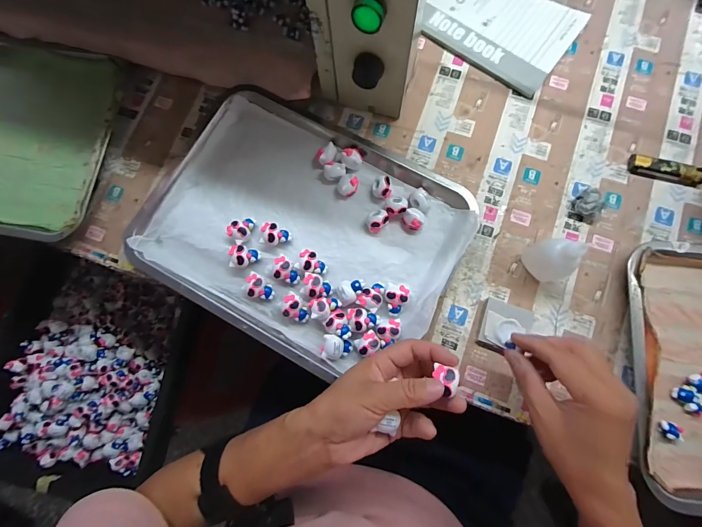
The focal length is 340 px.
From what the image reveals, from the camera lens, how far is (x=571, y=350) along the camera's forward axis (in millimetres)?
281

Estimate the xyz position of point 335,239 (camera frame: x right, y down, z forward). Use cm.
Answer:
(-1.9, -2.9, 39.9)

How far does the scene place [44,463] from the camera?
53.4 cm

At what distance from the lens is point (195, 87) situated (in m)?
0.444

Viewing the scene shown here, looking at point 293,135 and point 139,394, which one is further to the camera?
point 139,394

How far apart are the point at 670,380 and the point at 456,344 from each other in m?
0.220

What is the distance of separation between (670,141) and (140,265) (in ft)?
2.133

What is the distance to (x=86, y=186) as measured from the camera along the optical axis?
0.411m

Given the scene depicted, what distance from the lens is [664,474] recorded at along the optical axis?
330 mm

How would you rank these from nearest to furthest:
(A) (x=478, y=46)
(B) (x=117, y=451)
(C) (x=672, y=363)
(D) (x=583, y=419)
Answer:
(D) (x=583, y=419) < (C) (x=672, y=363) < (A) (x=478, y=46) < (B) (x=117, y=451)

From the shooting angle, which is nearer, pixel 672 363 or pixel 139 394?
pixel 672 363

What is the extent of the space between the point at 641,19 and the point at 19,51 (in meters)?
0.824

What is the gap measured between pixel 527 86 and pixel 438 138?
5.25 inches

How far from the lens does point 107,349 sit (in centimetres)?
54.2

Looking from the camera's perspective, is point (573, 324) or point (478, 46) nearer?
point (573, 324)

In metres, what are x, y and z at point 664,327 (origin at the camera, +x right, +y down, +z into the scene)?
(0.341, 0.070, 0.369)

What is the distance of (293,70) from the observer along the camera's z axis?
1.398ft

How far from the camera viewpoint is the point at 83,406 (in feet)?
1.748

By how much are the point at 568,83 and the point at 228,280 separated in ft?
1.595

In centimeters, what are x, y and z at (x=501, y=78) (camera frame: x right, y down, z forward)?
(19.2, -23.6, 43.2)

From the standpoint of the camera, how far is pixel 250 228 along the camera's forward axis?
0.391 m

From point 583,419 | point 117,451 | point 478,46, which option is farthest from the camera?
point 117,451

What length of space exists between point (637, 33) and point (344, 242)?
1.532ft
